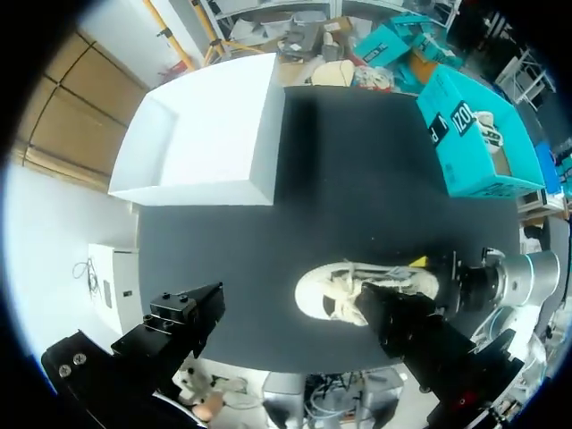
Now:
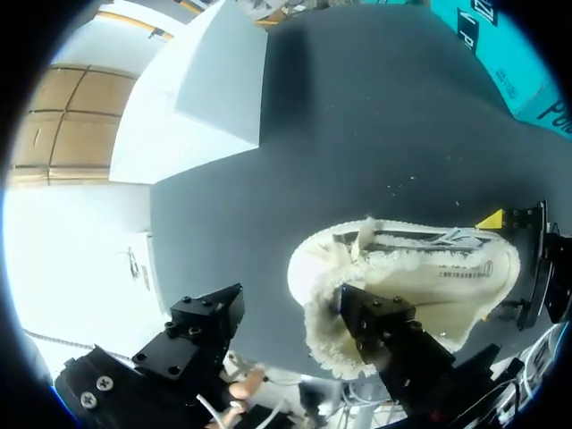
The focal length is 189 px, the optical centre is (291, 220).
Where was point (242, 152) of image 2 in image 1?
[256, 204]
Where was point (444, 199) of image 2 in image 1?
[391, 249]
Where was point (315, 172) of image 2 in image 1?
[313, 229]
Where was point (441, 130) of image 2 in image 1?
[394, 208]
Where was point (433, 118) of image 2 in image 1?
[391, 199]
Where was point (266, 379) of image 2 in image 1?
[224, 403]
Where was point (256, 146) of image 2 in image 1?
[271, 203]
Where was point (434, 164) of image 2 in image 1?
[387, 229]
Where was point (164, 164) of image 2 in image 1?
[183, 197]
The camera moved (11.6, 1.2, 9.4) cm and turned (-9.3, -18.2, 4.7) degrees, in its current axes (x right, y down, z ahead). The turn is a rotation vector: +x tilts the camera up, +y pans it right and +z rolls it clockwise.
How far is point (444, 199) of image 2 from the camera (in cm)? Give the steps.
Match in image 1: (391, 249)
Lens distortion: too large to triangulate
Depth by eye ≈ 15.3 cm
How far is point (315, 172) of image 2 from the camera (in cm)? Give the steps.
Match in image 1: (313, 229)
Lens distortion: small
Corrected for the turn = (313, 229) rotated by (9.3, 18.2, -4.7) degrees = (378, 193)
Shift in x = 378 - 315 = 63 px
Pixels from centre = 378 - 291 = 87 px
Depth = (focal length · move right - pixels from centre · move ahead) / shift = (189 · 11.6 - 87 · 9.4) / 63 = (2192.4 - 817.8) / 63 = 1374.6 / 63 = 21.8 cm
